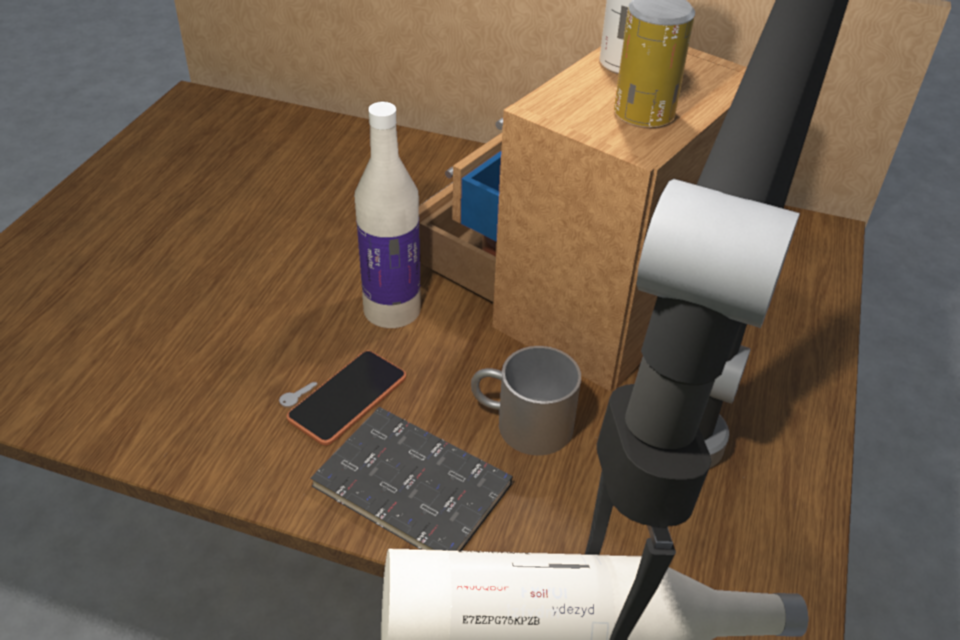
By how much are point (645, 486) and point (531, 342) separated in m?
0.658

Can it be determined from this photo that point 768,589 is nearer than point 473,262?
Yes

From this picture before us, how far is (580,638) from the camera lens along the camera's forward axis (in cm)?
61.5

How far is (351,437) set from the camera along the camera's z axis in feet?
3.464

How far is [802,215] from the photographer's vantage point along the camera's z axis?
141.9cm

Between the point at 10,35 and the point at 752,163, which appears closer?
the point at 752,163

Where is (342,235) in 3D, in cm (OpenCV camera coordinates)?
(-20.0, -12.3, 135.1)

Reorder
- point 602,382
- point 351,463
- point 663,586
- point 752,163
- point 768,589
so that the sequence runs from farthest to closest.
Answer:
point 602,382 → point 351,463 → point 768,589 → point 663,586 → point 752,163

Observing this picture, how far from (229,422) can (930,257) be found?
6.807ft

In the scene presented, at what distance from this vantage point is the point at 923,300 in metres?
2.358

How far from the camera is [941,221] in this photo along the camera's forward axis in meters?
2.608

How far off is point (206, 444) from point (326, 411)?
0.460 ft

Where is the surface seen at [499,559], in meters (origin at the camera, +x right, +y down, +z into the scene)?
(0.013, 0.164, 0.635)

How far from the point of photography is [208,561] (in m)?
1.750

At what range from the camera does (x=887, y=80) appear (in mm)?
1306

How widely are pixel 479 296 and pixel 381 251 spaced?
7.43 inches

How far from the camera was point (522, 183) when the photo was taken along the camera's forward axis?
3.414 feet
